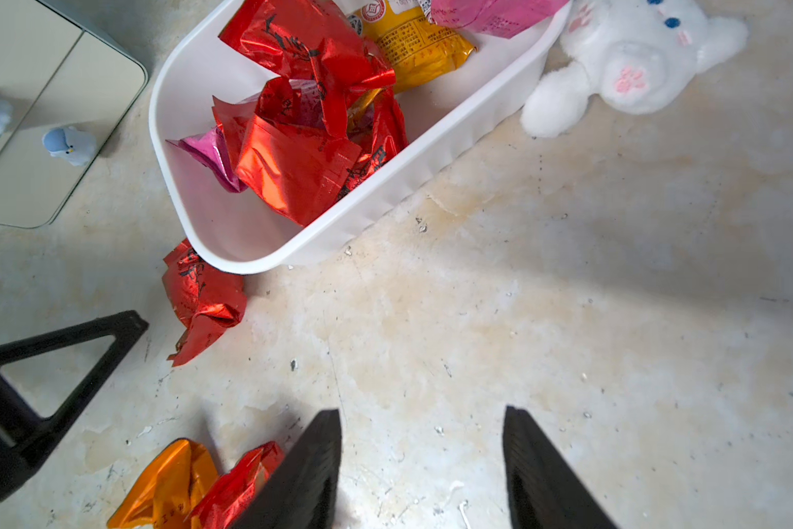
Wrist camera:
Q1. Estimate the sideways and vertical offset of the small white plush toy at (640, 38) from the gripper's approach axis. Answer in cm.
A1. The in-plane displacement from the gripper axis to the small white plush toy at (640, 38) amounts to 11.6 cm right and 9.2 cm up.

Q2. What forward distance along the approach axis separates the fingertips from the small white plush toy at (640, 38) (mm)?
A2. The forward distance from the fingertips along the tool axis to the small white plush toy at (640, 38) is 136 mm.

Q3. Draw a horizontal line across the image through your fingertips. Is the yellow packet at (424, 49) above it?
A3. Yes.

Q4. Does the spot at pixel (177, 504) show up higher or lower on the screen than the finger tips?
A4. In the picture, the spot at pixel (177, 504) appears lower than the finger tips.

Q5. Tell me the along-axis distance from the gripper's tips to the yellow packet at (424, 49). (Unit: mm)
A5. The forward distance from the fingertips along the tool axis to the yellow packet at (424, 49) is 166 mm.

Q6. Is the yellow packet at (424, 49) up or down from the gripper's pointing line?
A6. For pointing at the yellow packet at (424, 49), the required vertical shift in the end effector's frame is up.

